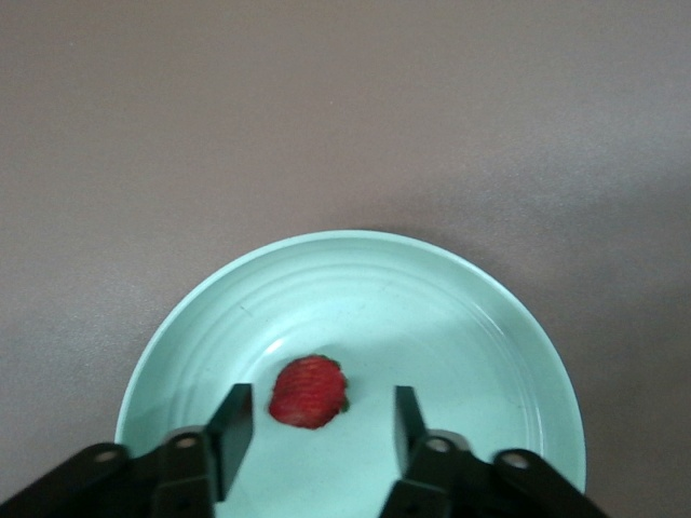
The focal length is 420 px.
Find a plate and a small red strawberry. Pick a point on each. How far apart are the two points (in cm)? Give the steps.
Plate: pixel (474, 336), depth ≈ 19.1 cm
Small red strawberry: pixel (310, 391), depth ≈ 16.8 cm
Difference across the image ≈ 7.5 cm
Depth difference = 19.1 − 16.8 = 2.3 cm
Straight-line distance = √(difference across the image² + depth difference²) = √(7.5² + 2.3²) = 7.8 cm
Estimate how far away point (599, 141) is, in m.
0.204
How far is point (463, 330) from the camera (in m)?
0.193
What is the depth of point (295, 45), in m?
0.202
